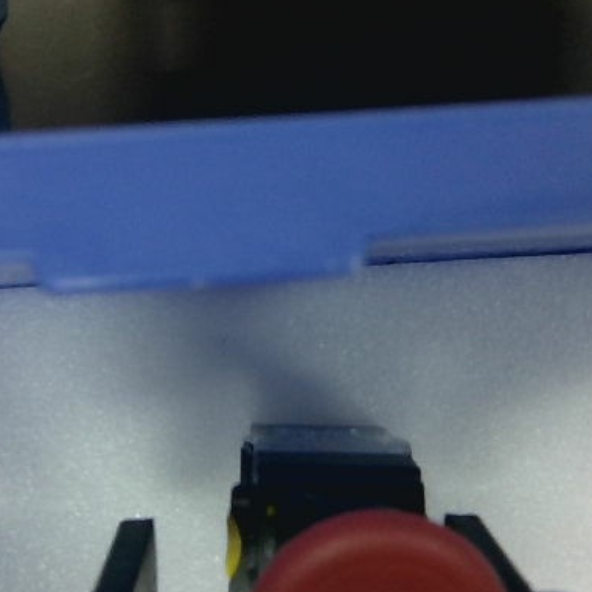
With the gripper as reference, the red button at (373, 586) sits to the right.
